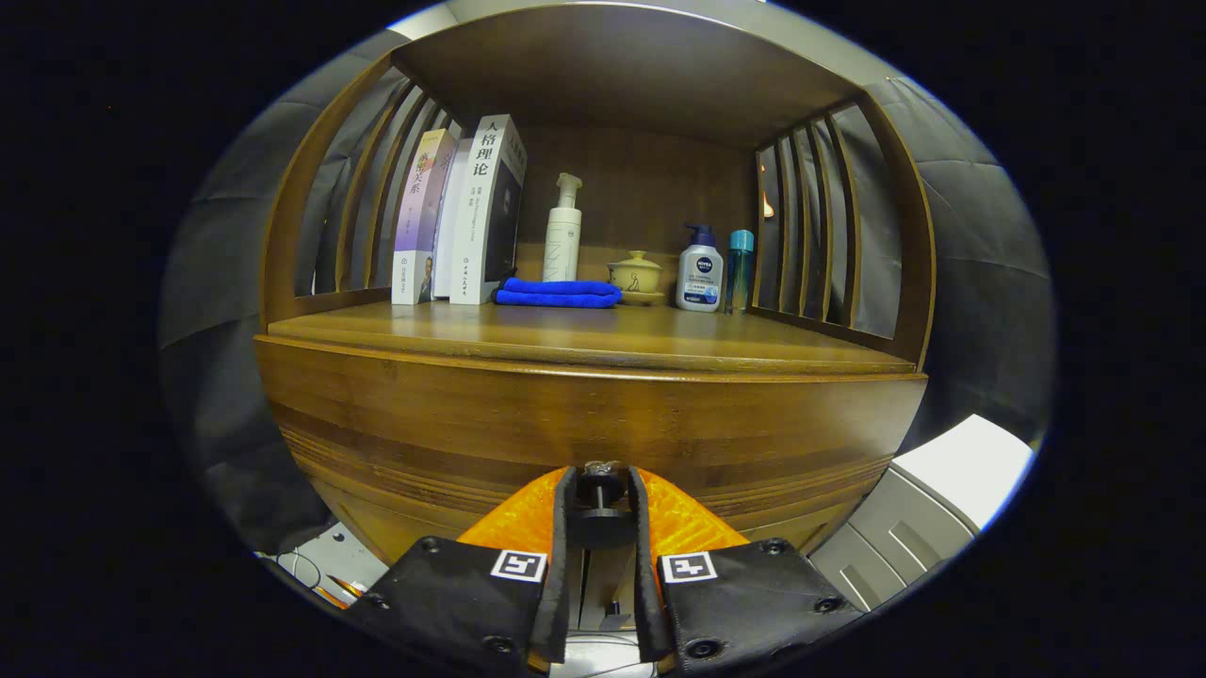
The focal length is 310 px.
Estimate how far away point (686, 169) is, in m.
0.43
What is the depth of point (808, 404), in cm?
15.7
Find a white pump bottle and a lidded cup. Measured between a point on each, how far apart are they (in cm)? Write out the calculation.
White pump bottle: at (564, 234), depth ≈ 35.0 cm
Lidded cup: at (636, 273), depth ≈ 37.8 cm
Offset across the image ≈ 10.2 cm
Depth offset = 37.8 - 35.0 = 2.8 cm
Distance = sqrt(offset across the image^2 + depth offset^2) = sqrt(10.2^2 + 2.8^2) = 10.6 cm
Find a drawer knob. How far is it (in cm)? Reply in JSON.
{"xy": [602, 482], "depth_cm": 13.9}
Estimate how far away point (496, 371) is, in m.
0.14
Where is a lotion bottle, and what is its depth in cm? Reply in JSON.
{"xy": [700, 270], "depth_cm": 38.5}
